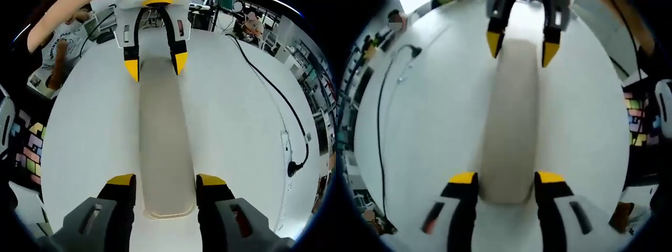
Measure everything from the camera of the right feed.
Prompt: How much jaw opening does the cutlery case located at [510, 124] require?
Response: 5.4 centimeters

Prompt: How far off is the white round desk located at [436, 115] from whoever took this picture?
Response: 14.0 centimeters

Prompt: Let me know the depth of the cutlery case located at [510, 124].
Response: 11.1 centimeters

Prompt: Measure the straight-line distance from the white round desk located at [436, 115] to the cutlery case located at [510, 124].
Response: 11.5 centimeters

